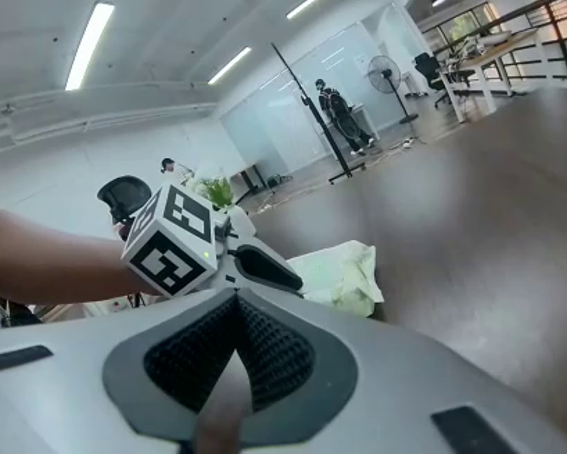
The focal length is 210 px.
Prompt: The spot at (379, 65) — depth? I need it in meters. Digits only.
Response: 3.574

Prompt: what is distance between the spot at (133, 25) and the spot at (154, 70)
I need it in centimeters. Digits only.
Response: 139.6

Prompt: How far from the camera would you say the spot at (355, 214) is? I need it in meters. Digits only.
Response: 0.482

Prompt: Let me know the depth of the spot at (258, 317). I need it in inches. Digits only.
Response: 3.7

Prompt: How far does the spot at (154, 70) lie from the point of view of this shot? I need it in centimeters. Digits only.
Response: 308.0

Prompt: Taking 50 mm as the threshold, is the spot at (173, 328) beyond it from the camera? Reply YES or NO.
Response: YES

